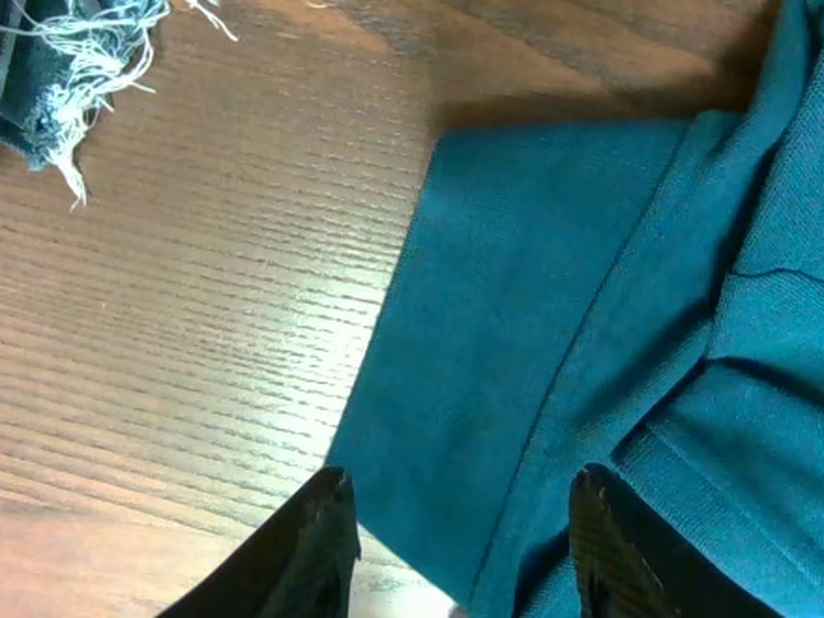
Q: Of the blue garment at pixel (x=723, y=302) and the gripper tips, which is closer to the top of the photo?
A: the blue garment at pixel (x=723, y=302)
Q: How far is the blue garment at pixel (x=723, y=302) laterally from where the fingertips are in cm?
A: right: 8.4
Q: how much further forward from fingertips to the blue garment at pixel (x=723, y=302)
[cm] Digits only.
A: 10.2
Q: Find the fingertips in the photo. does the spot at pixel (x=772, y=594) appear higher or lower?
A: lower
